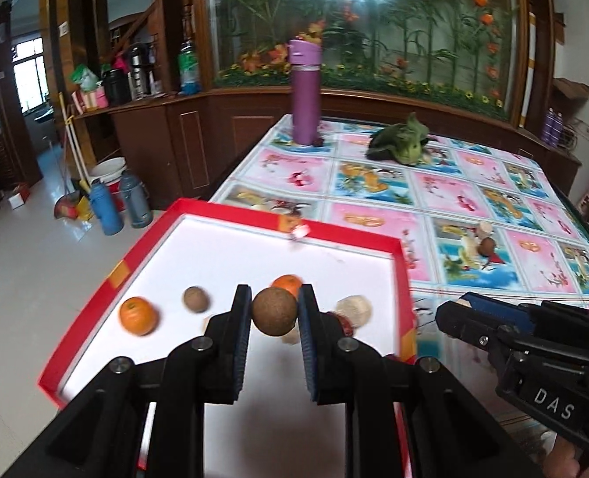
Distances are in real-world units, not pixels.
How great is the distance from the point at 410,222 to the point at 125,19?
5.768 m

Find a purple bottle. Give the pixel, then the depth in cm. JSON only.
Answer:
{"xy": [305, 91], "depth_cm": 46.0}

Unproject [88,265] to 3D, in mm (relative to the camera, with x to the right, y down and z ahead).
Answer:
(-1146, 163, 1182)

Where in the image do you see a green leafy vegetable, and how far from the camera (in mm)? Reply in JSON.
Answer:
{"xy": [400, 143], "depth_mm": 443}

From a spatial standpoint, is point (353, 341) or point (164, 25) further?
point (164, 25)

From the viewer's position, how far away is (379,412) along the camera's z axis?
5.2 cm

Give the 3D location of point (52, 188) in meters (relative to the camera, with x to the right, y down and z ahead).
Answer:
(-2.442, -0.482, 1.878)

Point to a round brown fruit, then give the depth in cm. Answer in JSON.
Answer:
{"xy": [274, 312], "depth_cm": 10.2}

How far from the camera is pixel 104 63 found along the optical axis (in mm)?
1225

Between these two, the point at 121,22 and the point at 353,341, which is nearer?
the point at 353,341

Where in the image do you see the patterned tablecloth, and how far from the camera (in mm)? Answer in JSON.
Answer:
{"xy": [473, 183], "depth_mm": 433}

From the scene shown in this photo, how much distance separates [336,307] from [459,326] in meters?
0.113

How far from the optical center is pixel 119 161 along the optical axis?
4.705 ft

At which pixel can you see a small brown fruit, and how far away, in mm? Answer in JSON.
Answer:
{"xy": [195, 299], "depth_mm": 200}

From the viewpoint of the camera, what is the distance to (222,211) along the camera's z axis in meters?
0.290

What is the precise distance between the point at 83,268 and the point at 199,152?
95.0cm

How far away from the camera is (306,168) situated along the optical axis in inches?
17.49

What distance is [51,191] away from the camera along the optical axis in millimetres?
1838

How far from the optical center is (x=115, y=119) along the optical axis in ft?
3.884

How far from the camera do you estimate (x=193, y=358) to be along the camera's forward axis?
69mm

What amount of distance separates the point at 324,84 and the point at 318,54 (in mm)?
876

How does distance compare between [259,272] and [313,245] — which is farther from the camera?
[313,245]
